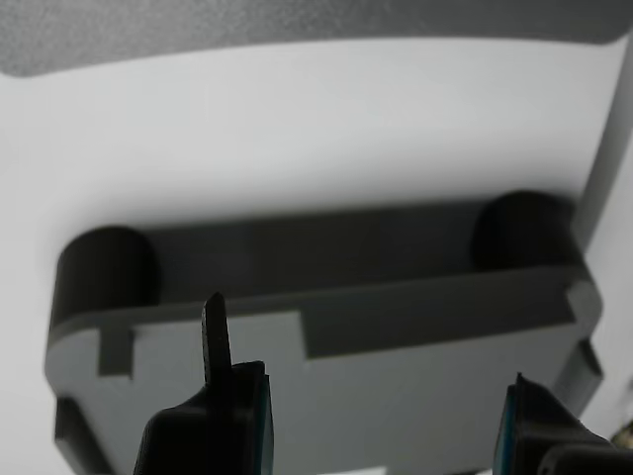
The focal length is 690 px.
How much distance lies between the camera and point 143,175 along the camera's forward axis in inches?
9.95

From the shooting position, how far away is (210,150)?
25.1cm

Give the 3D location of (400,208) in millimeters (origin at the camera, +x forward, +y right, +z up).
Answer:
(292, 31, 19)

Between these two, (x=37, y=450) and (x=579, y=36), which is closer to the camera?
(x=579, y=36)

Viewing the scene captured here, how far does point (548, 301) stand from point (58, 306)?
0.647 ft

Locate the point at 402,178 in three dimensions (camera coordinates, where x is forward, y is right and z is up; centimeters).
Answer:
(27.9, 3.0, 3.1)

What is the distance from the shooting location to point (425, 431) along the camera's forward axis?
12.89 inches

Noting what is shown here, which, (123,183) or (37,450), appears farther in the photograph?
(37,450)

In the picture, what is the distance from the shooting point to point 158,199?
10.35 inches

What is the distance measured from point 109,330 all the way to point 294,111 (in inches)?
4.13

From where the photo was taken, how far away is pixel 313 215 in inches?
11.25

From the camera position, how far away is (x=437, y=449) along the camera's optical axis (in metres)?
0.35

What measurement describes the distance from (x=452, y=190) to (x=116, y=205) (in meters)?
0.14

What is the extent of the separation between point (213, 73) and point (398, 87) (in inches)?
2.68

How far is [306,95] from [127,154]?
7.0cm

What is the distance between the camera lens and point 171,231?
277mm

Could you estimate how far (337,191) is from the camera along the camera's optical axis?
27.8cm

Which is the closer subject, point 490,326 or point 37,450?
point 490,326

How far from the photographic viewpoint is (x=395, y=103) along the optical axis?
0.25m

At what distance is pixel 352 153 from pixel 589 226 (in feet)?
0.47

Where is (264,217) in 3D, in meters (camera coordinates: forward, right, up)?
(0.281, -0.026, 0.015)
